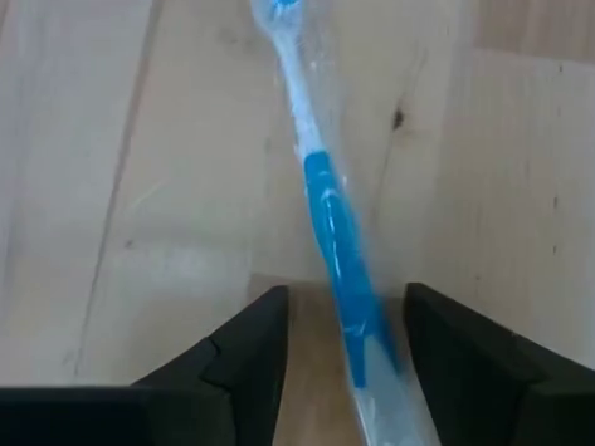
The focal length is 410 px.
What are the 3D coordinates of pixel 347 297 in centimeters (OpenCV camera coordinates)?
(1.3, 1.9, 10.3)

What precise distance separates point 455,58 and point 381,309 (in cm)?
7.1

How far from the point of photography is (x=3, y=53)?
0.119 m

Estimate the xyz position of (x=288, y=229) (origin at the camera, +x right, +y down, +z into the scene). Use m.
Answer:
(-0.002, 0.002, 0.109)

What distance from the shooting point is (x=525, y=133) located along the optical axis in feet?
0.349

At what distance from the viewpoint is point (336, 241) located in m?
0.104

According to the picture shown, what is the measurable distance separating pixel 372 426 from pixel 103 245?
0.281 feet

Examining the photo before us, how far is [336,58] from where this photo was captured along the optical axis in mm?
112

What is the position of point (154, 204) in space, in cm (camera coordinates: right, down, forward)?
(-3.9, -0.5, 11.2)

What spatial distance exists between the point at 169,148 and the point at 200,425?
84mm

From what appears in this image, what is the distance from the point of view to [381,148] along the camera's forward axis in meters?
0.109

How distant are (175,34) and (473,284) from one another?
0.349ft

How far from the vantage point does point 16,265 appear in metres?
0.114

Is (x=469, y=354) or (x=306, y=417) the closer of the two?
(x=469, y=354)

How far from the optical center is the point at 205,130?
11.3cm

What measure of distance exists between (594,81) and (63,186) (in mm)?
148

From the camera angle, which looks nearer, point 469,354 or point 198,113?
point 469,354

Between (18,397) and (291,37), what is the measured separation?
0.104 meters

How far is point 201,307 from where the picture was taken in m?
0.109

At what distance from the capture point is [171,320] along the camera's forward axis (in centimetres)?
11.0
